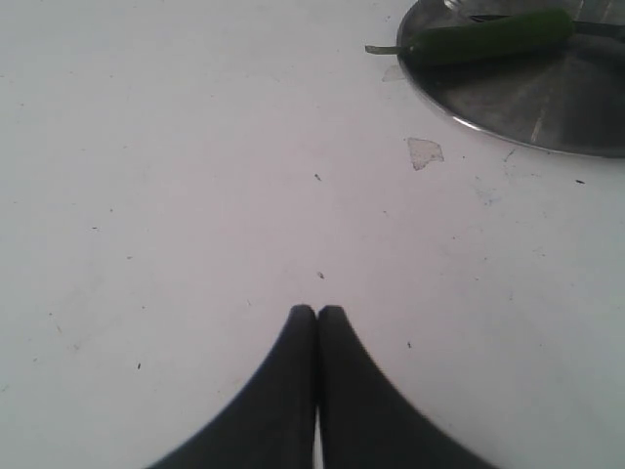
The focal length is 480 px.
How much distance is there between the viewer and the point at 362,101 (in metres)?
0.35

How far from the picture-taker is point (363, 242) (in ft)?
0.85

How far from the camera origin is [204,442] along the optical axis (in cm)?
6.5

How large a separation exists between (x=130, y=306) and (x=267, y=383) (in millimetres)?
187

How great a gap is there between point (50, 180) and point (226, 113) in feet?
0.42

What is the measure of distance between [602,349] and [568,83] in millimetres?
202

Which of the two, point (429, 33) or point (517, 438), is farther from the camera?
point (429, 33)

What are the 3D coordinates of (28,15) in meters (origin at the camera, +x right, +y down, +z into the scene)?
(-0.300, -0.210, 0.517)

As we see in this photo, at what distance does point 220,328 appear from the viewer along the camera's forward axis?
233 millimetres

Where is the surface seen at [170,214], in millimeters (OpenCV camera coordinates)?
(-84, 1, 290)

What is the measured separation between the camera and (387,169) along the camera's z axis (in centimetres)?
29.8

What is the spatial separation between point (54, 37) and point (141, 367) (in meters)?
0.39

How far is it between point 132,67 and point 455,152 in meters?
0.28

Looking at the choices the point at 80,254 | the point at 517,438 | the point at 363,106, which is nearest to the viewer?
the point at 517,438

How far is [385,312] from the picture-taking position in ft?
0.75

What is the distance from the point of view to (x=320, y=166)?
12.04 inches

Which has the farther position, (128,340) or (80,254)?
(80,254)

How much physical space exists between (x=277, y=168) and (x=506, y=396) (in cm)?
18.2

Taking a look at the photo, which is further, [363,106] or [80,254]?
[363,106]

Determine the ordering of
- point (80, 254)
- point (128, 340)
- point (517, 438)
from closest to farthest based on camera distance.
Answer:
1. point (517, 438)
2. point (128, 340)
3. point (80, 254)

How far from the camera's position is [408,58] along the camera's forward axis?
360 mm

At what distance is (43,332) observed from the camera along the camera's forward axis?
242mm

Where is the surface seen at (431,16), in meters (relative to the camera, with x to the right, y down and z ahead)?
(0.102, -0.166, 0.410)
